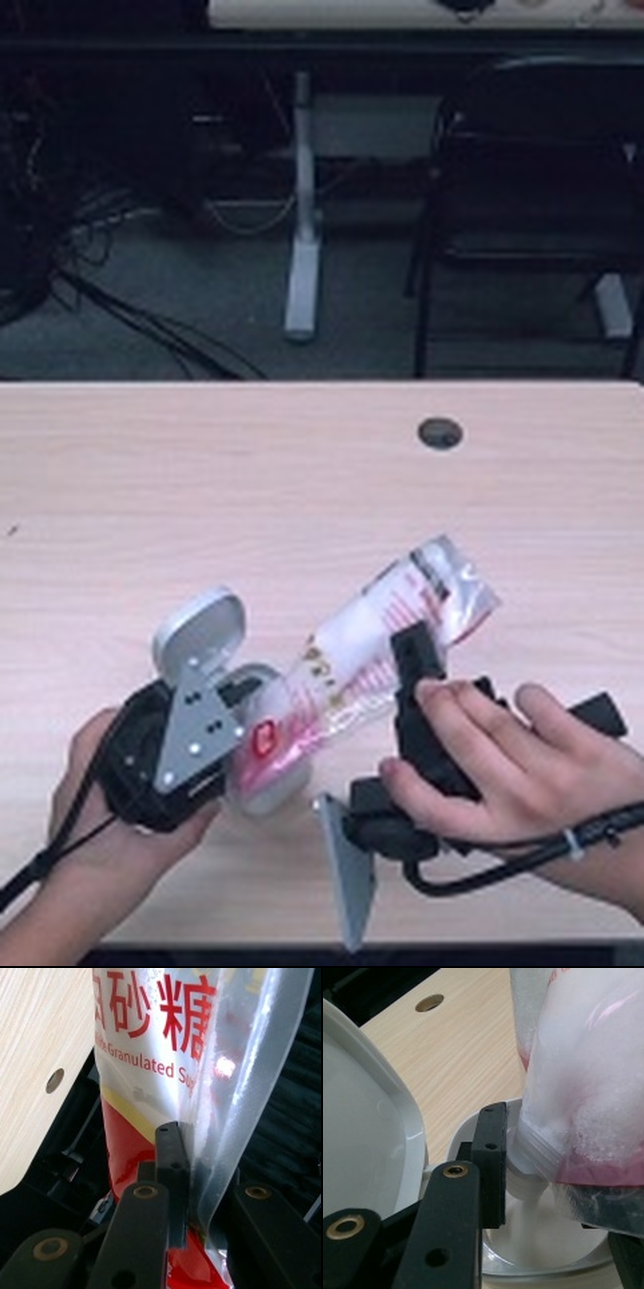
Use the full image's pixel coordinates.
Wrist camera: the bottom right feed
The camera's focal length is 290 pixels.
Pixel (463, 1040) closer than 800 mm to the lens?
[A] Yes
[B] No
[A]
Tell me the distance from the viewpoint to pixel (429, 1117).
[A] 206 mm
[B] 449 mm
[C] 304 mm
[C]
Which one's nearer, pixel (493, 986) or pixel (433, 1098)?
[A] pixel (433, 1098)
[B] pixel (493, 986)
[A]
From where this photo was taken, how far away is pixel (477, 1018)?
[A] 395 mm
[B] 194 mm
[A]
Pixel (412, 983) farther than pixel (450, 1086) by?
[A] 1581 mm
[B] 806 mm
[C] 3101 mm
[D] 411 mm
[B]
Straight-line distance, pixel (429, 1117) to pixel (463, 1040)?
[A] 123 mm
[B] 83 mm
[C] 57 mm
[A]
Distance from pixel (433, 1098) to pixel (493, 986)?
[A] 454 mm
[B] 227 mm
[B]
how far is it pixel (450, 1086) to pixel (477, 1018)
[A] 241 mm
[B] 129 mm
[B]
